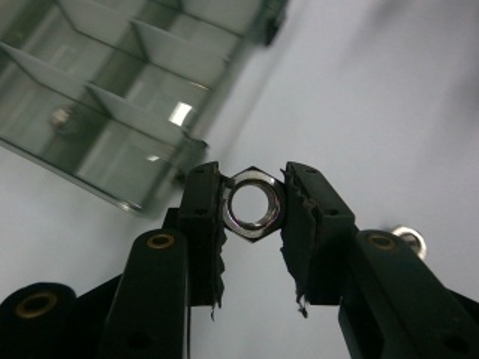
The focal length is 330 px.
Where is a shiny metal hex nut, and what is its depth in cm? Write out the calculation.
Pixel: (271, 187)
Edge pixels: (237, 234), (270, 175)
Size in pixels = sqrt((270 - 237)^2 + (234 - 175)^2) = 68 px
Actual size: about 2.0 cm
Depth = focal length * actual size / size in pixels = 330 * 2.0 / 68 = 9.7 cm
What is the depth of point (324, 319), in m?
0.182
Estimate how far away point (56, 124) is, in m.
0.216
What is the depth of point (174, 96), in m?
0.221
